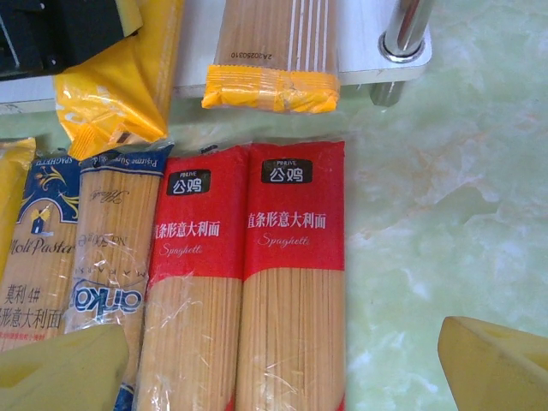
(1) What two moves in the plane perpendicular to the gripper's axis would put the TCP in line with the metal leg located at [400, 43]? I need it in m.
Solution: The gripper should go 0.081 m right and 0.078 m up.
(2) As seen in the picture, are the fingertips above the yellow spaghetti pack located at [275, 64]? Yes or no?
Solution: No.
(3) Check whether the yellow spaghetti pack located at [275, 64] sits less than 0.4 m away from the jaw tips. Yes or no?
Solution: Yes
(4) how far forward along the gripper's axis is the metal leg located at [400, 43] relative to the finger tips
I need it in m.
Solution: It's 0.176 m.
